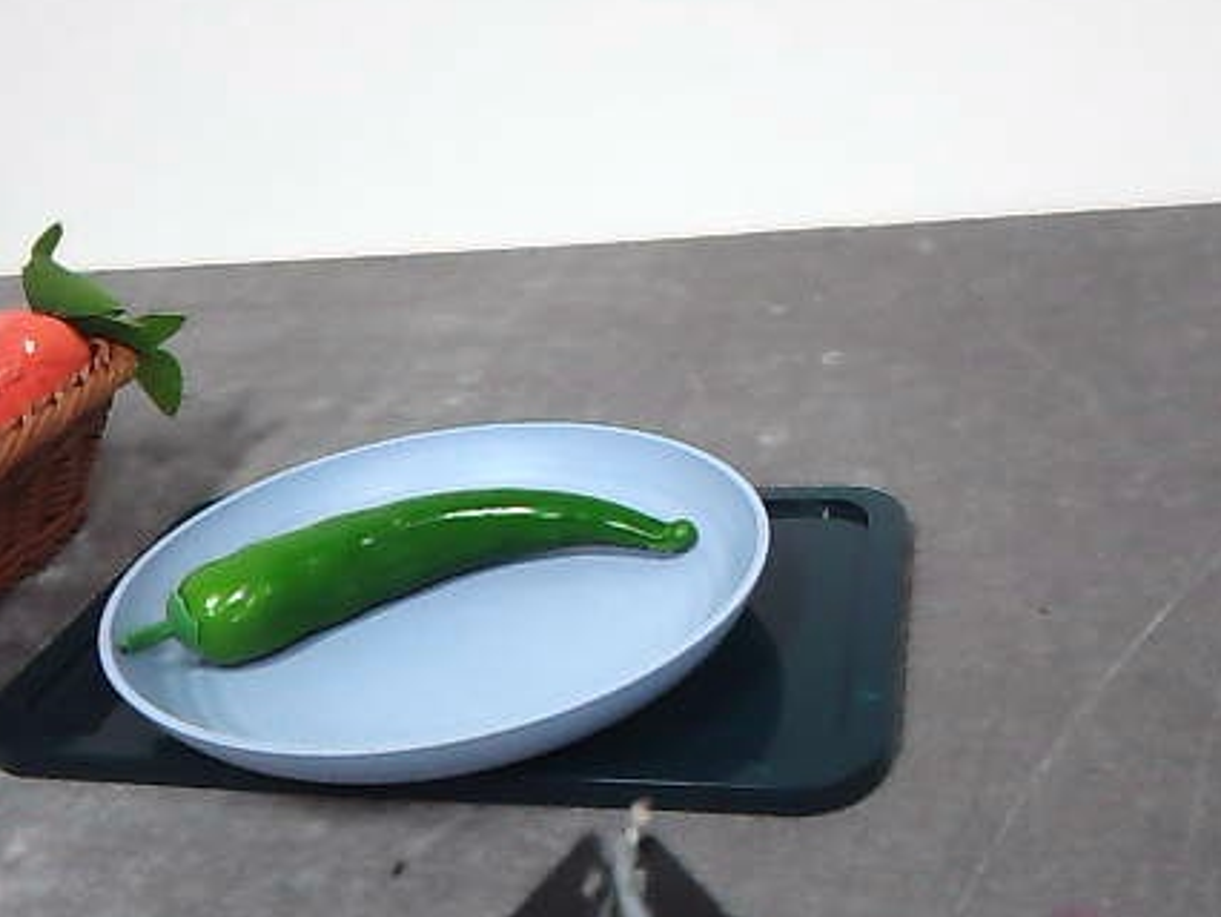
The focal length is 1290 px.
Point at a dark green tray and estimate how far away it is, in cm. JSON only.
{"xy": [781, 723], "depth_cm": 34.3}
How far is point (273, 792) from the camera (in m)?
0.352
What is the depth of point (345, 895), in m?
0.315
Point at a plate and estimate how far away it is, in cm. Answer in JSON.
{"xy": [482, 671], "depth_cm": 37.7}
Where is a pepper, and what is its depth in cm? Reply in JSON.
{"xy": [279, 591], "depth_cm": 38.5}
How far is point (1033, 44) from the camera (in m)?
0.644
